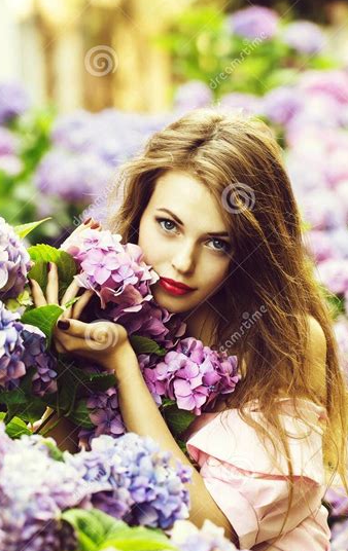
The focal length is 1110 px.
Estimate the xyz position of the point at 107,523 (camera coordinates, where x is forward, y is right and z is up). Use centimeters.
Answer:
(155, -9, -35)

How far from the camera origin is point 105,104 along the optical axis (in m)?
9.92

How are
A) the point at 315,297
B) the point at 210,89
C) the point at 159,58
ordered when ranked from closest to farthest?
the point at 315,297, the point at 210,89, the point at 159,58

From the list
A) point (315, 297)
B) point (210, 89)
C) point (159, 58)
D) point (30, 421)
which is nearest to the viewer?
point (30, 421)

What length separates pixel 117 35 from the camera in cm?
980

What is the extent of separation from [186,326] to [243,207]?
0.27 m

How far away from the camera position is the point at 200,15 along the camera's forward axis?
576 centimetres

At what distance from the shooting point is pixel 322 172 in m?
4.58

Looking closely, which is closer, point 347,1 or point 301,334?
point 301,334

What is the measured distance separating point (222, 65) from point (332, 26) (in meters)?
5.29

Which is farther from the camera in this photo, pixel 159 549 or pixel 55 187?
pixel 55 187

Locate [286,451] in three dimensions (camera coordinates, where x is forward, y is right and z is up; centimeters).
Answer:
(204, 21, -32)

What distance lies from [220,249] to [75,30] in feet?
27.4

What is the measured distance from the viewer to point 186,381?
203 centimetres

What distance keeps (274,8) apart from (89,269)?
892 centimetres

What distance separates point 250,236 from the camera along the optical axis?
2.11m

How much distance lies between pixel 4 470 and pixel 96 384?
0.47 meters

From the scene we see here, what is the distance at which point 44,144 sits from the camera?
5.22m

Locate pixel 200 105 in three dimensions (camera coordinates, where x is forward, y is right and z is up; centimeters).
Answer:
(516, 12, 79)

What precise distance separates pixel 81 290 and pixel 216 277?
266 millimetres

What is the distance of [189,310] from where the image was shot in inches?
84.7

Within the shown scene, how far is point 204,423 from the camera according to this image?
2.10 meters

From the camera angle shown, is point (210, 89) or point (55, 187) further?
point (210, 89)
